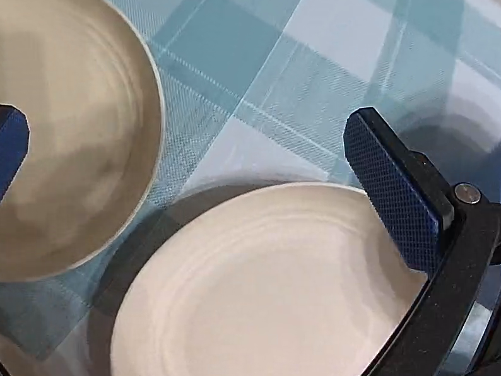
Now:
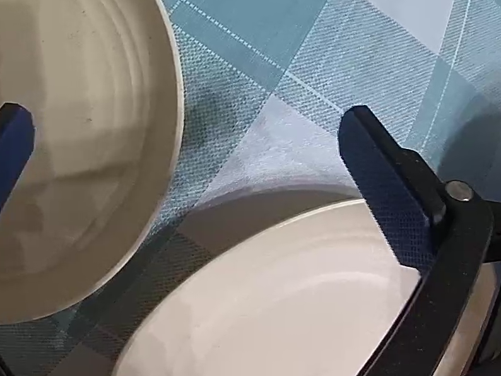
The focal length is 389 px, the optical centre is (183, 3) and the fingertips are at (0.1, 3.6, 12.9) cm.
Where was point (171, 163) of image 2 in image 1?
[154, 167]
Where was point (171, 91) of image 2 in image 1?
[156, 115]
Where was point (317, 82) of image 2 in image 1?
[266, 106]
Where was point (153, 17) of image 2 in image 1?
[142, 61]
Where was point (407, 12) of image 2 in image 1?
[341, 52]
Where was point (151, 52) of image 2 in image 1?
[141, 86]
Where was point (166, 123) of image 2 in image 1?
[151, 140]
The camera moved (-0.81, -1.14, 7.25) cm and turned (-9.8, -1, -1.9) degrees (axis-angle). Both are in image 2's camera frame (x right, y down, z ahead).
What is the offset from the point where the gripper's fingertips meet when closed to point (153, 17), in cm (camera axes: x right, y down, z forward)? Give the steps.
Same point in image 1: (142, 61)
Lens distortion: small
With the camera's turn undone = (142, 61) rotated by (9.8, 1, 1.9) degrees = (148, -7)
Parallax in y = -7 - 17 = -24 px
Pixels from centre = -7 - 3 = -10 px
Depth = (focal length * move down - pixels from centre * move ahead) / parallax = (389 * (-1.14) - (-10) * 7.25) / (-24) = (-443.46 - (-72.5)) / (-24) = -370.96 / (-24) = 15.5 cm
Right of the camera = (x - centre x) * depth / focal length = (153 - 183) * 15.5 / 389 = -1.2 cm
Down from the camera = (y - centre y) * depth / focal length = (17 - 3) * 15.5 / 389 = 0.6 cm
Offset = (right, down, depth) - fingertips = (-1.2, 0.6, 15.5) - (0.1, 3.6, 12.9) = (-1.3, -3.0, 2.6) cm
Is that point where the fingertips would close? no
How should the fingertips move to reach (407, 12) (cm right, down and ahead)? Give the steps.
Same point in image 1: (341, 52)
Lens distortion: too large to triangulate
Depth: about 19.7 cm
Right of the camera: about 12.9 cm
Down from the camera: about 0.5 cm
Offset = (right, down, depth) - fingertips = (12.9, 0.5, 19.7) - (0.1, 3.6, 12.9) = (12.8, -3.1, 6.8) cm
Is that point where the fingertips would close? no
